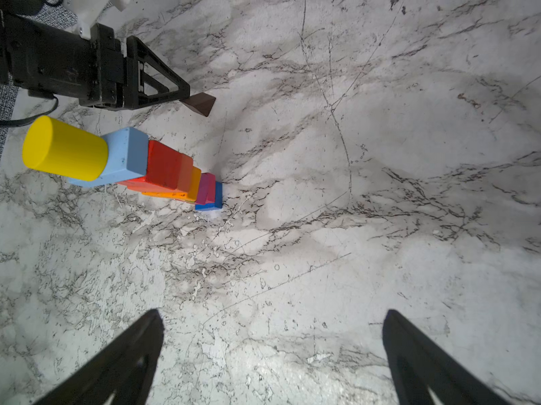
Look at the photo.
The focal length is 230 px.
Please report the left/right offset of the yellow cylinder from the gripper. Measure in centimetres. Roughly is fine.
Answer:
12 centimetres left.
need to line up on the dark brown block, how much each way
Measure in centimetres. Roughly is fine.
Answer:
9 centimetres left, then 5 centimetres up.
How far ahead of the fingertips, along the approach axis, is the dark brown block, in centimetres? Roughly is fine.
Answer:
Approx. 25 centimetres.
For this image, determine the depth of the yellow cylinder. Measure in centimetres. Roughly is fine.
Answer:
Approx. 13 centimetres.
Seen from my wrist camera, is the yellow cylinder above or below my line, and how far, in centimetres? Roughly is fine.
Answer:
5 centimetres up.
